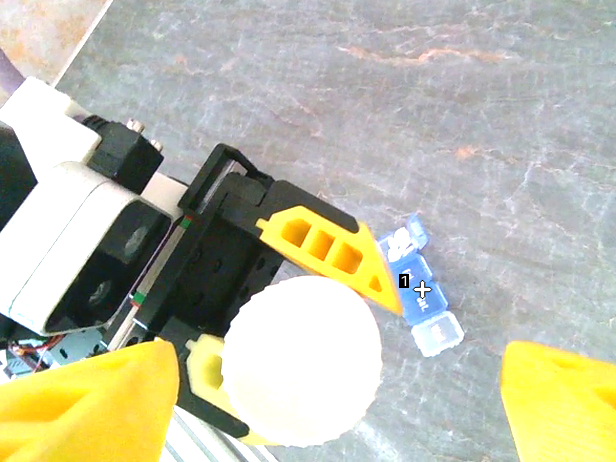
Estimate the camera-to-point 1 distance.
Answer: 370 mm
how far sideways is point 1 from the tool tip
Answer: 76 mm right
